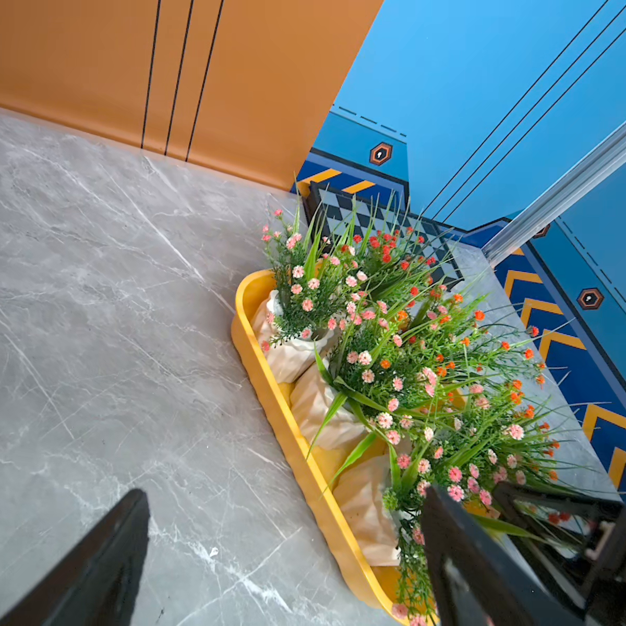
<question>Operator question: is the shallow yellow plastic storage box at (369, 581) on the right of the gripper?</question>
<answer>yes</answer>
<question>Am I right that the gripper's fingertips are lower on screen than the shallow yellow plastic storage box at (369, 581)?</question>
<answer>No.</answer>
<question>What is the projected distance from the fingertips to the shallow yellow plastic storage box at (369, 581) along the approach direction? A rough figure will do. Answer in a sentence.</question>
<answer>Depth-wise, along the approach, the shallow yellow plastic storage box at (369, 581) lies in front of the fingers by 10 centimetres.</answer>
